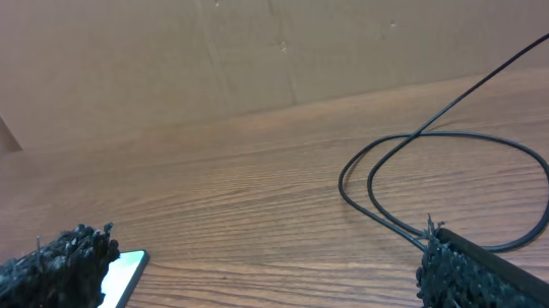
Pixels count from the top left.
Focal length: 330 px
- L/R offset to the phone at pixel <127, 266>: Left: 15.9 centimetres
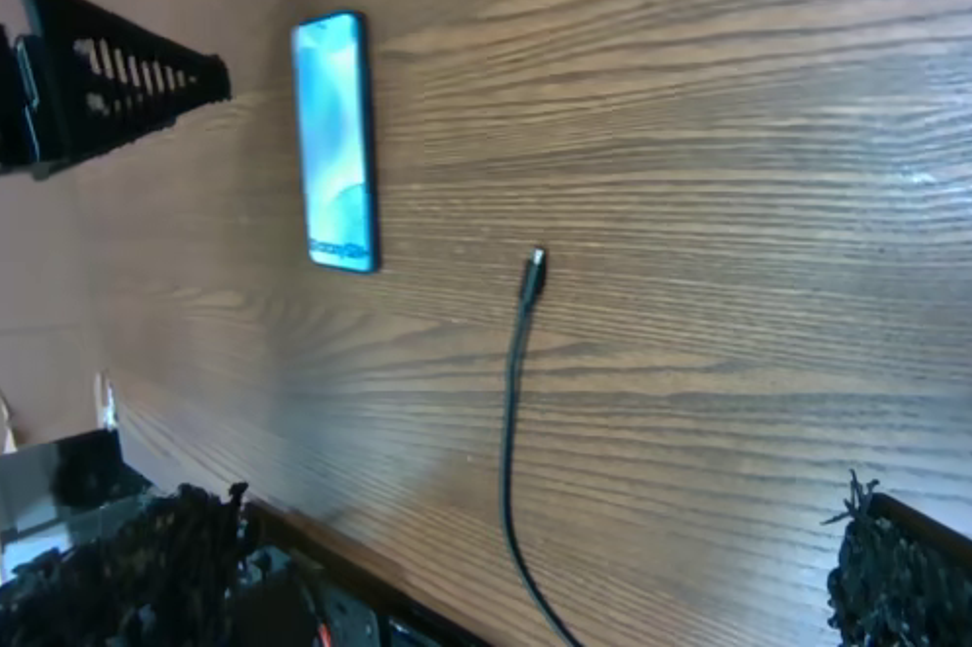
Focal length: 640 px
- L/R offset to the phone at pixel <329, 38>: Left: 13.5 centimetres
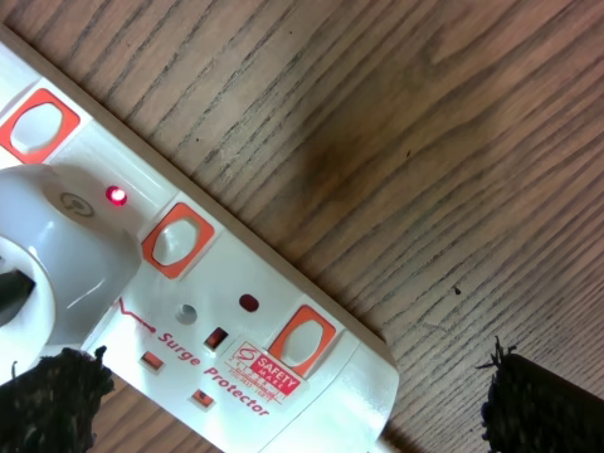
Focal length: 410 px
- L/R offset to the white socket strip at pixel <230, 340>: Left: 2.3 centimetres
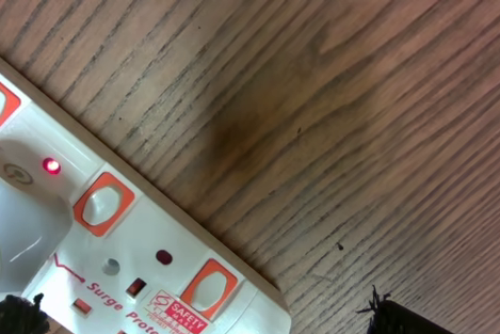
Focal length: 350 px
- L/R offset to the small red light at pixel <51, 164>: Left: 5.8 centimetres
